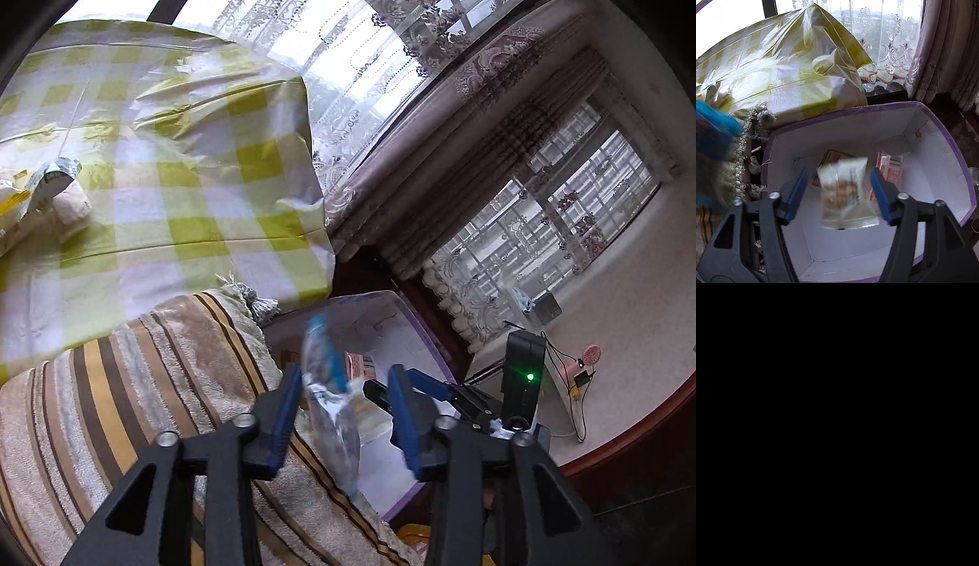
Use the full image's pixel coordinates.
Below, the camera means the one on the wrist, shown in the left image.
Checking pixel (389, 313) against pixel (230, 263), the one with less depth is pixel (230, 263).
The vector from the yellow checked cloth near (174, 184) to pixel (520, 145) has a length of 159.5 centimetres.
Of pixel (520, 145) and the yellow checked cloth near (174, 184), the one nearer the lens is the yellow checked cloth near (174, 184).
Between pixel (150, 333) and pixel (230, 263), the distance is 13.1 centimetres.
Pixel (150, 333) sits 11.6 centimetres from the camera.
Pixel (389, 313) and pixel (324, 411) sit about 36.6 centimetres from each other.
